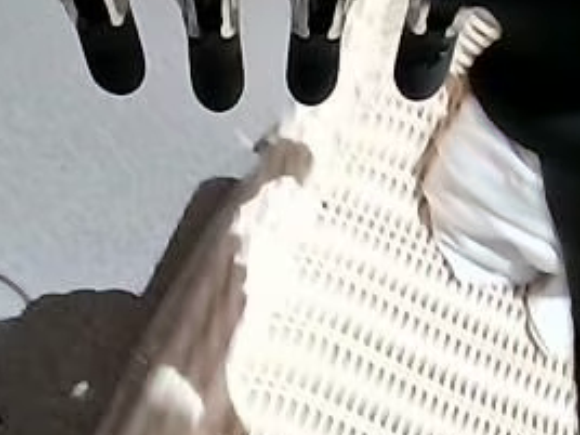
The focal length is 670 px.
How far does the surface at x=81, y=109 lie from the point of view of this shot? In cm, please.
About 56.8 cm.
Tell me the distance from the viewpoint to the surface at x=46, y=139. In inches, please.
About 21.7 in.
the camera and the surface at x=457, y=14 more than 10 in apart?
No.
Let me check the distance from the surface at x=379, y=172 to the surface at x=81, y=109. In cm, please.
About 35.7 cm.
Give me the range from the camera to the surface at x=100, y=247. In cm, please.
About 54.4 cm.
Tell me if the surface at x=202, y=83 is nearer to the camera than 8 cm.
No.
